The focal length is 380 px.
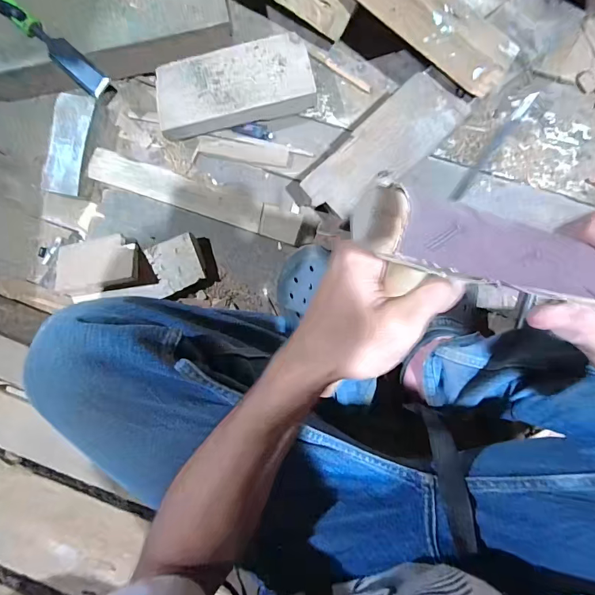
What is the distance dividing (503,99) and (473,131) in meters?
0.068

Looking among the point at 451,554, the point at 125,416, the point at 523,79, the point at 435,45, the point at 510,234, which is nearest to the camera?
the point at 510,234

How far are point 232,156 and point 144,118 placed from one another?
0.168m

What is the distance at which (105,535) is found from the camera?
56.9 centimetres

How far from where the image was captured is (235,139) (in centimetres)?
62.3

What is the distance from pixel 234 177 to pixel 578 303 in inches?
21.91

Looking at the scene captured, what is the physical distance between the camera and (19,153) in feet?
2.168

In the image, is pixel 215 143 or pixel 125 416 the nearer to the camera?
pixel 125 416

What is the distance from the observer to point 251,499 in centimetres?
28.1

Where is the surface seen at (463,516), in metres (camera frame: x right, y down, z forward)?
(0.148, 0.194, 0.350)

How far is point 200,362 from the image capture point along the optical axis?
347 millimetres

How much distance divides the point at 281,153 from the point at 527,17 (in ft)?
1.390

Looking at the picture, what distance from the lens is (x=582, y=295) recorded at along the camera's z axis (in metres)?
0.173

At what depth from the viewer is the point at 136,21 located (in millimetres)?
553

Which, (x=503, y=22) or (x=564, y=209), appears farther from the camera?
(x=564, y=209)

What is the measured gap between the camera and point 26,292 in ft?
2.199

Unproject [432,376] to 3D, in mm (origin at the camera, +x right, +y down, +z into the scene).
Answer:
(185, 108, 529)

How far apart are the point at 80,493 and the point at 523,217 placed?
31.70 inches

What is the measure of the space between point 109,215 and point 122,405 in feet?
1.442

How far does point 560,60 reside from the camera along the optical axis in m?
0.593

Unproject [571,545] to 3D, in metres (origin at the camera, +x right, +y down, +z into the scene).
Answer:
(0.239, 0.216, 0.344)

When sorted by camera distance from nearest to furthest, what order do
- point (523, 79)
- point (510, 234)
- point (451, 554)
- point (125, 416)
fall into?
point (510, 234) < point (125, 416) < point (451, 554) < point (523, 79)

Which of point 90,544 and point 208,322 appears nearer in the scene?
point 208,322
